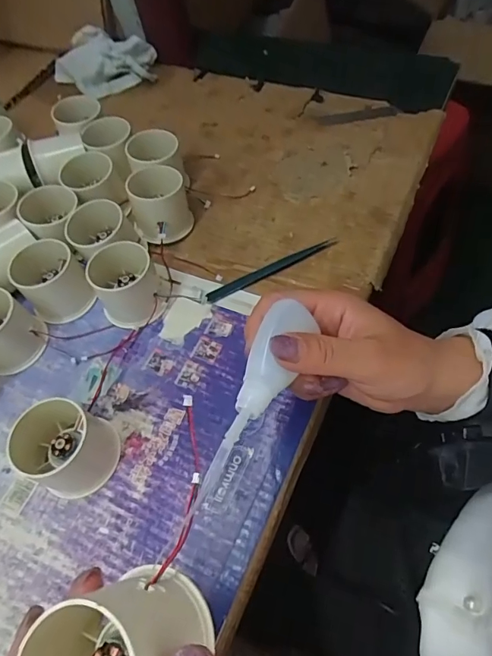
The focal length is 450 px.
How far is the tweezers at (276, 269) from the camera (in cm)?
40.0
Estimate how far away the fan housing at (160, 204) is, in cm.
42.2
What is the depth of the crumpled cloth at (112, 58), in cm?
58.6
